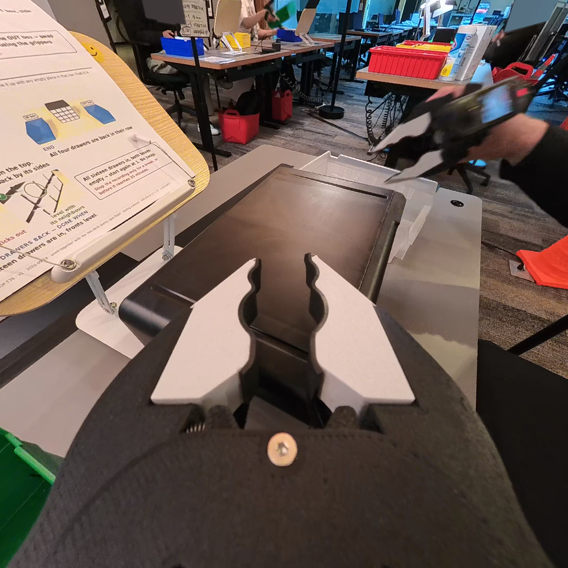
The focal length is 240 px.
the spot at pixel (480, 521) distance from viewpoint - 40 millimeters.
distance from camera to the spot at pixel (208, 305) - 94 millimeters.
the instruction board @ (92, 147) / the cabinet @ (295, 227) distance - 275 millimeters.
the spot at pixel (373, 443) distance to camera - 50 millimeters.
